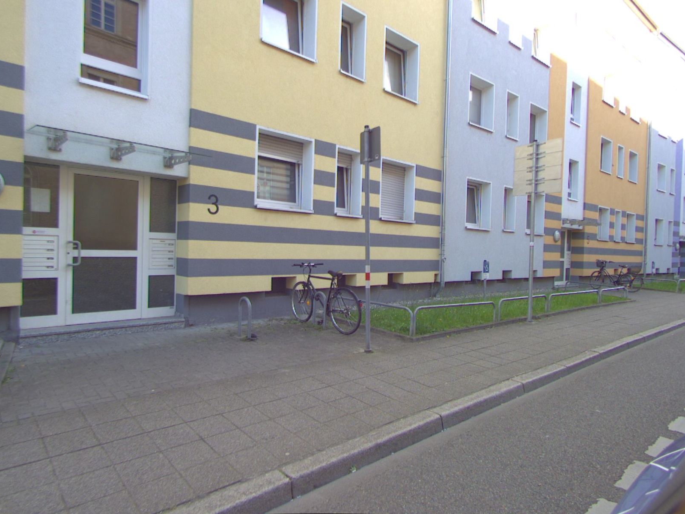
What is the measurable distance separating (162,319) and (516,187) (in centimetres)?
735

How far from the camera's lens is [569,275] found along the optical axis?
17182 millimetres

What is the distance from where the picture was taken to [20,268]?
17.4ft

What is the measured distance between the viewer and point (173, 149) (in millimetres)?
6242

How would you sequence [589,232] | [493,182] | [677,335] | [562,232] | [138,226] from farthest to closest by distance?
[589,232] → [562,232] → [493,182] → [677,335] → [138,226]

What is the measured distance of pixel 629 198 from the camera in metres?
19.9

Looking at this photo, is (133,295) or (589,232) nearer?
(133,295)

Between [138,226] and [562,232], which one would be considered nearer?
[138,226]

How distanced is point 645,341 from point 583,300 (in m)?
3.85

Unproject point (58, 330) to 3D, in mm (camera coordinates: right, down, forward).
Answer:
(-3683, 920, 5332)

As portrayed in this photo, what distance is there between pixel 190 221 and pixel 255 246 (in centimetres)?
125

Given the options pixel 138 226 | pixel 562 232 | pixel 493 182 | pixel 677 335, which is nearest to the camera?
pixel 138 226

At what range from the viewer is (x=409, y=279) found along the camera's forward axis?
10263 millimetres

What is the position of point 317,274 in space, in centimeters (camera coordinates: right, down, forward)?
(-43, 29, 719)

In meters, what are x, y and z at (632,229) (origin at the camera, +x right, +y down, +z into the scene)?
(13.86, -1.29, 21.06)

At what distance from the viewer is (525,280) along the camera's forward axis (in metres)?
14.4

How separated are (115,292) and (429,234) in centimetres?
729

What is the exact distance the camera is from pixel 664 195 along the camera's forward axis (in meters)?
22.9

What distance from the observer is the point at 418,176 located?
407 inches

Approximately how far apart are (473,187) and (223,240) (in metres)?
8.82

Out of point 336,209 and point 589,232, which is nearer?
point 336,209

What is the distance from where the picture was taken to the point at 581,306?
1062cm

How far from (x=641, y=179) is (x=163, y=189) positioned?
22.1m
